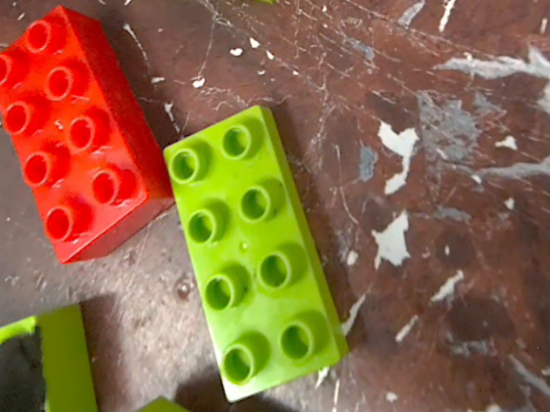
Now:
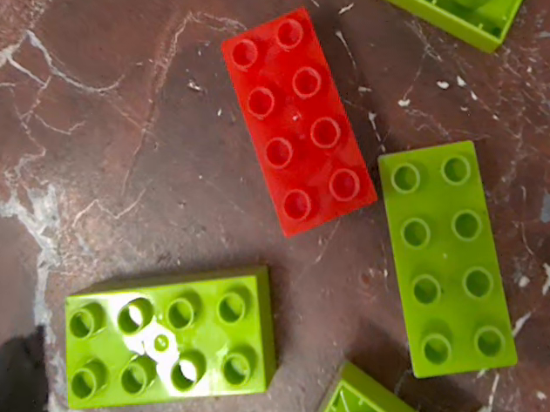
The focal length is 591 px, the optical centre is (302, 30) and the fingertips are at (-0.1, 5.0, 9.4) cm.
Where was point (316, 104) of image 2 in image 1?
[70, 104]
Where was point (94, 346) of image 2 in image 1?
out of view
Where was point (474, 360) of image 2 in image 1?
[284, 366]
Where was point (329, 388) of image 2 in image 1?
out of view
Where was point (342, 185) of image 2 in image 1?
[103, 188]
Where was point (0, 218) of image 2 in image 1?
out of view
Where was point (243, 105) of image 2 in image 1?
[7, 127]
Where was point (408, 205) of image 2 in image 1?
[195, 195]
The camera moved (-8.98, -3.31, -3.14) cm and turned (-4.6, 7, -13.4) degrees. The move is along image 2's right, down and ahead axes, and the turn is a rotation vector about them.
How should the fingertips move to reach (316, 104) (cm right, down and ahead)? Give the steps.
Same point in image 1: (70, 104)
Lens distortion: small
With the camera's turn undone = (70, 104) rotated by (4.6, -7, 13.4) degrees = (-23, -8)
Shift in x = -23 - 316 = -339 px
Pixels from centre = -23 - 302 = -325 px
Depth = (focal length * move right - pixels from centre * move ahead) / shift = (591 * (-8.98) - (-325) * (-3.14)) / (-339) = (-5307.18 - 1020.5) / (-339) = -6327.68 / (-339) = 18.7 cm
Right of the camera = (x - centre x) * depth / focal length = (316 - 302) * 18.7 / 591 = 0.4 cm
Down from the camera = (y - centre y) * depth / focal length = (104 - 30) * 18.7 / 591 = 2.3 cm
From the fingertips = (right, down, depth) - fingertips = (0.4, 2.3, 18.7) - (-0.1, 5.0, 9.4) = (0.5, -2.7, 9.3) cm
Between the fingers? no
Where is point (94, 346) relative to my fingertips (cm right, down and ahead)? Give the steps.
Same point in image 1: out of view, so can't triangulate
Depth by eye ≈ 18.6 cm
Right of the camera ≈ -6.5 cm
Down from the camera ≈ 9.3 cm
From the fingertips = (right, down, depth) - fingertips = (-6.5, 9.3, 18.6) - (-0.1, 5.0, 9.4) = (-6.4, 4.3, 9.2) cm
Between the fingers? no
